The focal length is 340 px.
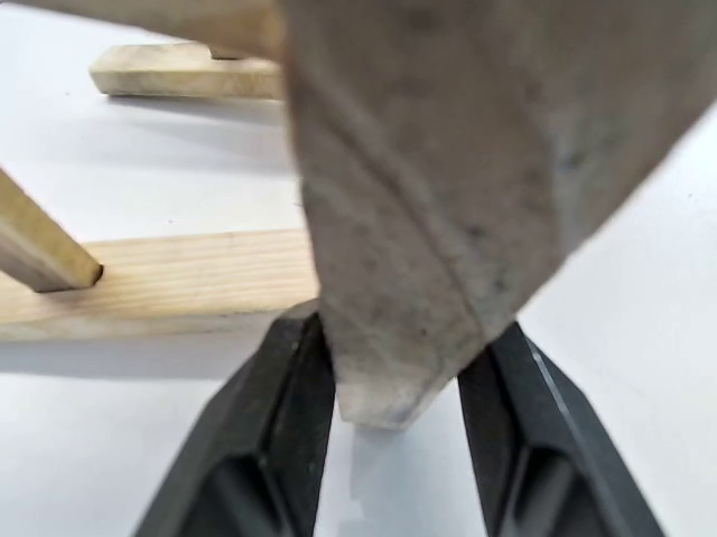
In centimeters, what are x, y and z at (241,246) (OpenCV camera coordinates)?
(-4.8, -1.5, 12.6)

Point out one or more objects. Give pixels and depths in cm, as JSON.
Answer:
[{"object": "rail", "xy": [189, 281], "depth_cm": 11.9}]

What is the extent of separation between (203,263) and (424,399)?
9.1 cm

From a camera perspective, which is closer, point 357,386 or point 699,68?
point 699,68

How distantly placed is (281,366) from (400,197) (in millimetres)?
36

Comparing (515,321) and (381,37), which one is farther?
(515,321)

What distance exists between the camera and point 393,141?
0.051 meters

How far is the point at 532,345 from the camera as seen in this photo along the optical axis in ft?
0.208

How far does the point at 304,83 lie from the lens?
0.156 feet

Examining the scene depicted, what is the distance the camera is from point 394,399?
8.5 cm

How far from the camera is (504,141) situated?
49mm

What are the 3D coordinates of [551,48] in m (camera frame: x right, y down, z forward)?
(0.022, -0.030, 0.042)

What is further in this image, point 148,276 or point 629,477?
point 148,276

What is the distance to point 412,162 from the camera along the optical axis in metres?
0.052

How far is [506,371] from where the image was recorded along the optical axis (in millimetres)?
60

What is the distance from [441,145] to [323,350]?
4.4 cm

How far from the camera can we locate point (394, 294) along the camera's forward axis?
0.197 feet

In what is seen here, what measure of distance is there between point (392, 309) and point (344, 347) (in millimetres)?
16
